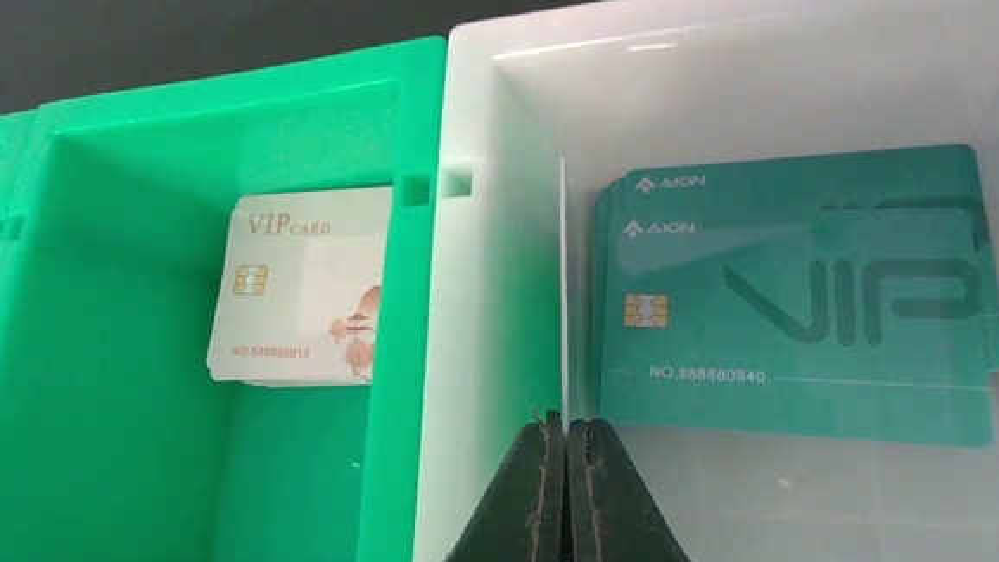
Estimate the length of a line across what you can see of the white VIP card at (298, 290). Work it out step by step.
Physical span: about 5.6 cm
Edge pixels: (288, 384), (309, 193)
Span in pixels = sqrt((309 - 288)^2 + (384 - 193)^2) = 192 px
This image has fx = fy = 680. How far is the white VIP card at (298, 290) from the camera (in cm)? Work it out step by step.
Depth = focal length * physical span / span in pixels = 680 * 5.6 / 192 = 19.8 cm
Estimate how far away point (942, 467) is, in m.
0.152
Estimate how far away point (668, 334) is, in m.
0.168
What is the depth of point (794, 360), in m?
0.158
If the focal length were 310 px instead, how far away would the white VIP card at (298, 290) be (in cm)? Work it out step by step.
Depth = focal length * physical span / span in pixels = 310 * 5.6 / 192 = 9.0 cm
